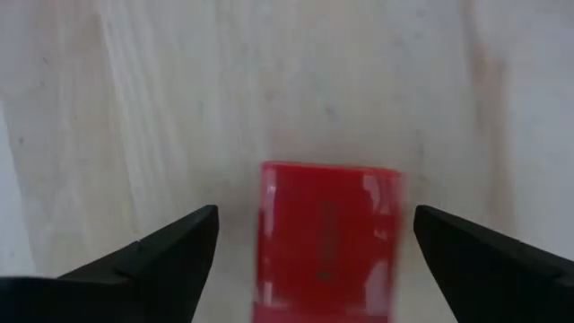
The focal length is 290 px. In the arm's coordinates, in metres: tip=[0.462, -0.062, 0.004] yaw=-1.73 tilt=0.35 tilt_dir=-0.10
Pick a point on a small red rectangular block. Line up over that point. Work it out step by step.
Small red rectangular block: at (327, 237)
Spot straight below the gripper: (316, 214)
Gap right in the image ≈ 0.003 m
Gap up in the image ≈ -0.004 m
Image right, in the arm's axes = (cos(yaw), sin(yaw)) = (cos(-1.73), sin(-1.73)) = (-0.159, -0.987)
Image up, in the arm's axes = (-sin(yaw), cos(yaw)) = (0.987, -0.159)
Move = gap right · image right + gap up · image up = 0.003 · (-0.159, -0.987) + (-0.004) · (0.987, -0.159) = (-0.004, -0.002) m
Goal = tip + move = (0.462, -0.062) + (-0.004, -0.002) = (0.458, -0.064) m
Length of the move = √((-0.004)² + (-0.002)²) = 0.004 m
Lined up to begin with (within 0.02 m)? 0.004 < 0.02, so yes
